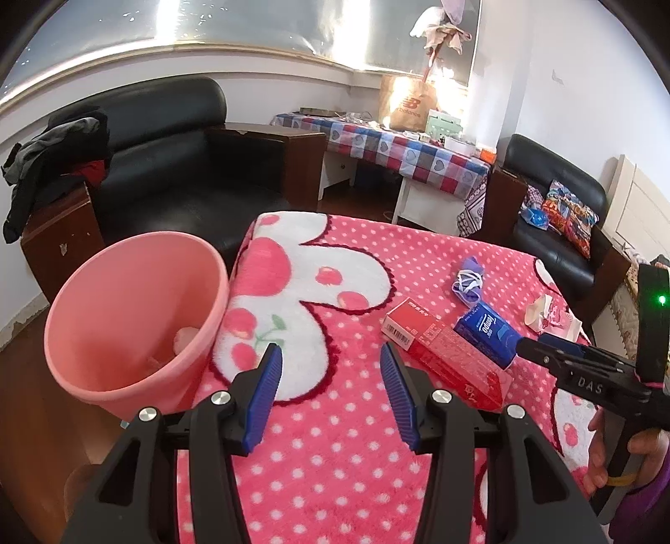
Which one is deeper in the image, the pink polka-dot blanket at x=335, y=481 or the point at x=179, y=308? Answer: the point at x=179, y=308
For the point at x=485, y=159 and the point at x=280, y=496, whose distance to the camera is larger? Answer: the point at x=485, y=159
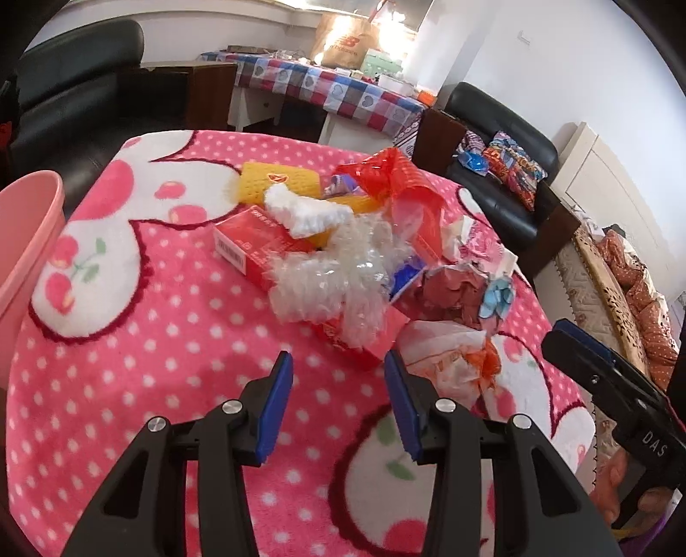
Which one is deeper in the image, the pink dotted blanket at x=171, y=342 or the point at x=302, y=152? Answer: the point at x=302, y=152
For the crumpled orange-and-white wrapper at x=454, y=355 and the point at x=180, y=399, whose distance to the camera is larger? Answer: the crumpled orange-and-white wrapper at x=454, y=355
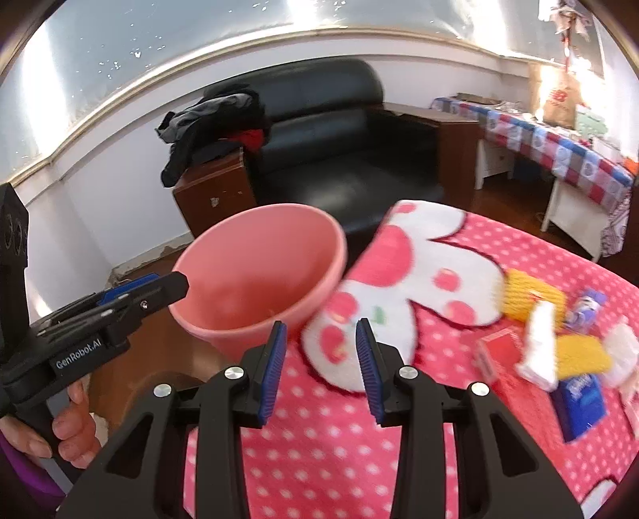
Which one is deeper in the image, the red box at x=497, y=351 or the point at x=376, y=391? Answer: the red box at x=497, y=351
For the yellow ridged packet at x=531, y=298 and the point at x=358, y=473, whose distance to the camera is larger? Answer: the yellow ridged packet at x=531, y=298
